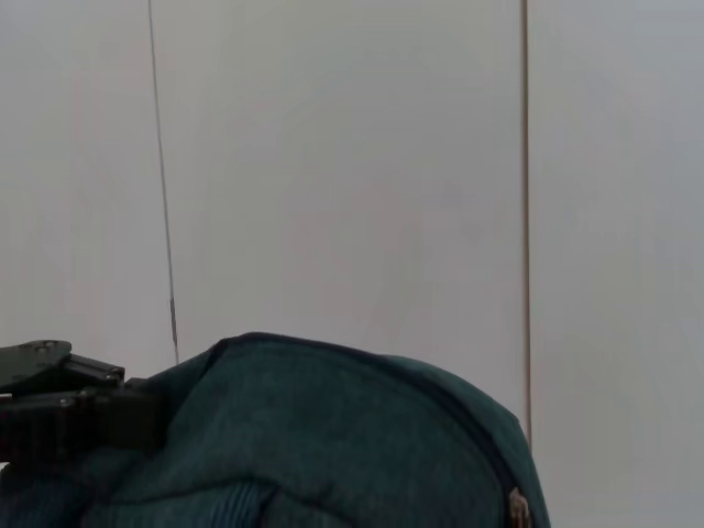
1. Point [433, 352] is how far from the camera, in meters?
About 0.446 meters
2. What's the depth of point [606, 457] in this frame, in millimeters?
About 378 millimeters
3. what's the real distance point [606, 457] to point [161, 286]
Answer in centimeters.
About 43.7 centimeters
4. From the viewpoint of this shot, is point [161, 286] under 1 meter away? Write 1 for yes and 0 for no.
1
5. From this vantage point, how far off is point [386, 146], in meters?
About 0.454 meters
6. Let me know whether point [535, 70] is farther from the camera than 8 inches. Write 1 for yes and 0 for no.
1
